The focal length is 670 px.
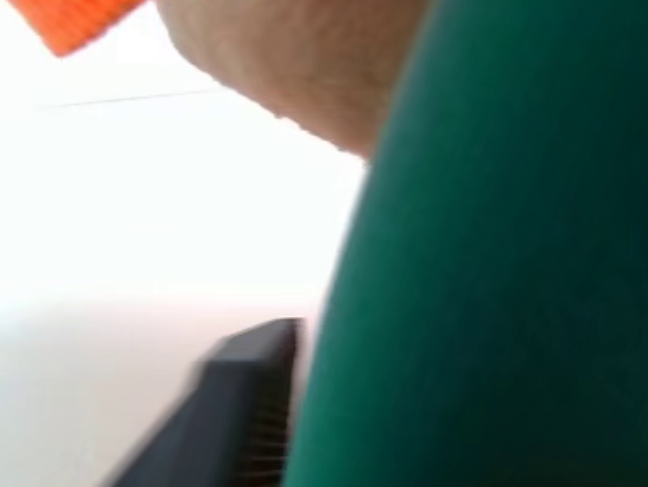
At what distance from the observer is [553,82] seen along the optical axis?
55 millimetres

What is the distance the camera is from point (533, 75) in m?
0.06

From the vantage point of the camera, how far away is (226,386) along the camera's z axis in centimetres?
7.2

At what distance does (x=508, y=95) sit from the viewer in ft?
0.18

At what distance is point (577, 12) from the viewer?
5.5cm

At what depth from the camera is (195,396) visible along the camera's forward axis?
7.3 cm

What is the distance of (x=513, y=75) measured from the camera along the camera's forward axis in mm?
56

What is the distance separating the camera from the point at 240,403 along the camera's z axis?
0.07 metres
